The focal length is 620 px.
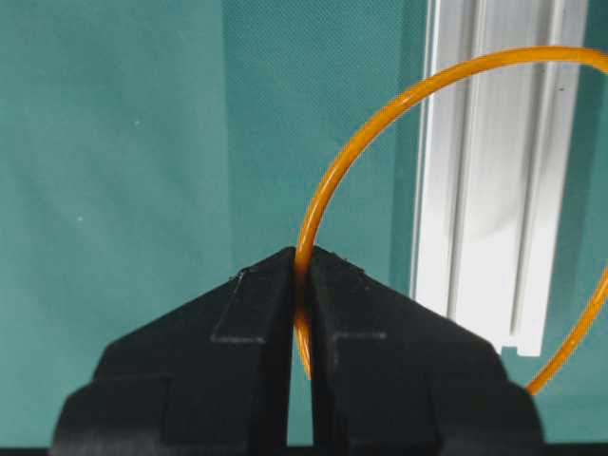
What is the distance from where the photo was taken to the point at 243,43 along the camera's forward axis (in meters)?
0.281

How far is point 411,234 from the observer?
317 millimetres

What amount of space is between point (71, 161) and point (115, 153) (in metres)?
0.023

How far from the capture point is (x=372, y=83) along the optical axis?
11.21 inches

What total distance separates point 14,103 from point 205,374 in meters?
0.268

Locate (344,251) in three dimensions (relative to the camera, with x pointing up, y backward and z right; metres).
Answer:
(-0.008, -0.326, 0.023)

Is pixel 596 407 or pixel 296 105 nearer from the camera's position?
pixel 296 105

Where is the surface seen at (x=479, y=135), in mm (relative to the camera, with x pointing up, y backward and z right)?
(44, -266, 77)

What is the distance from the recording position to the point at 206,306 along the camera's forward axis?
98mm

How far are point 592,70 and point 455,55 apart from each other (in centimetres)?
7.2

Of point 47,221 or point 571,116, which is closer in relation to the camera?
point 571,116

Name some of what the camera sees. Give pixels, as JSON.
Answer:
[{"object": "rubber", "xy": [380, 114]}]

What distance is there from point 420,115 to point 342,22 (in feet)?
0.185

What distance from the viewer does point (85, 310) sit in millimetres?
344

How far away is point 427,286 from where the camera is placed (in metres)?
0.305

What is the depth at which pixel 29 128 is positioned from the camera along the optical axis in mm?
302

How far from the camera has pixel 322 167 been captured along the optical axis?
30.5 cm

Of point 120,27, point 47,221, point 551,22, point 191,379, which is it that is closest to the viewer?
point 191,379
